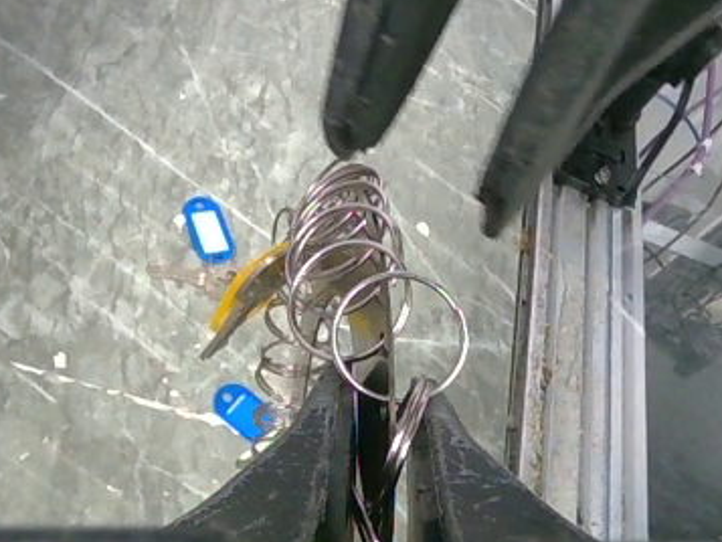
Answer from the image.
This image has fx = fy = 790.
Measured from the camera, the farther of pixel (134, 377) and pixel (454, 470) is pixel (134, 377).
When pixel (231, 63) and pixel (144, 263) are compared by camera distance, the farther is pixel (231, 63).
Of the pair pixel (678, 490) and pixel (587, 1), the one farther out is pixel (678, 490).
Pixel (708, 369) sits 57.3 cm from the camera.
